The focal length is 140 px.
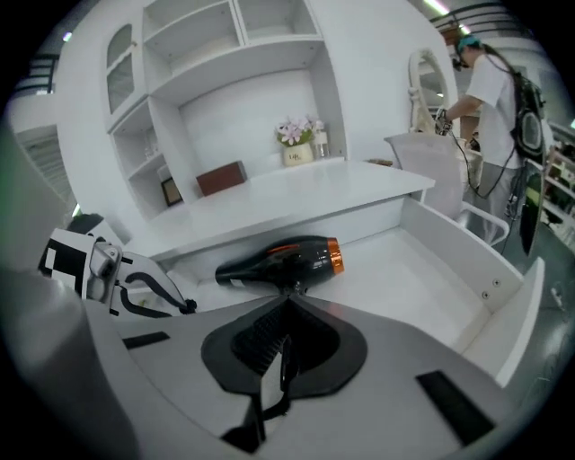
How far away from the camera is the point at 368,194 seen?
0.196 m

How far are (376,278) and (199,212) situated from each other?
0.455 meters

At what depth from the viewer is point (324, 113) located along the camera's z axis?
51.3 centimetres

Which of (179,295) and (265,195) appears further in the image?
(265,195)

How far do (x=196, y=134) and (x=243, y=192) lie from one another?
54.2 centimetres

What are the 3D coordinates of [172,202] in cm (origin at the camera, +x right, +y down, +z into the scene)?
(-68.7, -15.3, 63.6)

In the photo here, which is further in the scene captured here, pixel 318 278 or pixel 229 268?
pixel 229 268

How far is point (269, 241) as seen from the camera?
259 mm

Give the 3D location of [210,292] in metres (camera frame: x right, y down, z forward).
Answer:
(-0.173, 0.139, 0.255)

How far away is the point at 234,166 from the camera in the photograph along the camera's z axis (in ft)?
1.703

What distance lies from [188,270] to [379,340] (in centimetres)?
35.4

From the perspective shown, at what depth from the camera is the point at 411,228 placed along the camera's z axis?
24.7 cm

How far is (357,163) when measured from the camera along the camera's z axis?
407 mm

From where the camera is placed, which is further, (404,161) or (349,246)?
(404,161)

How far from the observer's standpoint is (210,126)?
53.8 centimetres

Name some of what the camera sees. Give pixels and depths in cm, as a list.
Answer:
- dryer (285,257): 18.6 cm

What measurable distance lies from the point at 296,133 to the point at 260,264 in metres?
0.469

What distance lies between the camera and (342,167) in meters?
0.392
